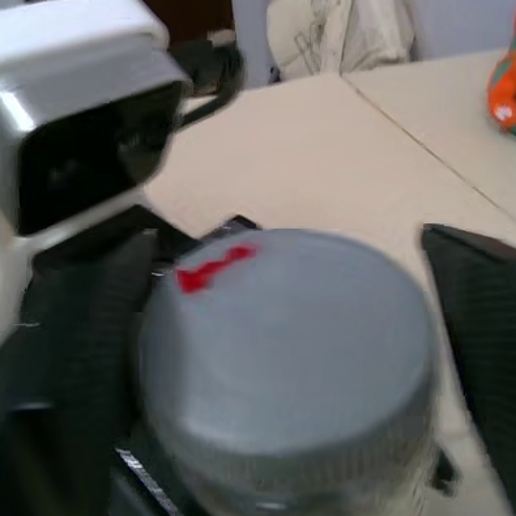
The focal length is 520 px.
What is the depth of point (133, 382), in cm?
7.9
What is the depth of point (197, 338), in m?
0.078
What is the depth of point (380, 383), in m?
0.069
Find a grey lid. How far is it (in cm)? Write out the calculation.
Position in the image: (286, 374)
Edges: (140, 361), (434, 361)
Apparent size = 434 - 140 = 294 px
True size ≈ 4.3 cm
Depth = focal length * true size / apparent size = 520 * 4.3 / 294 = 7.6 cm
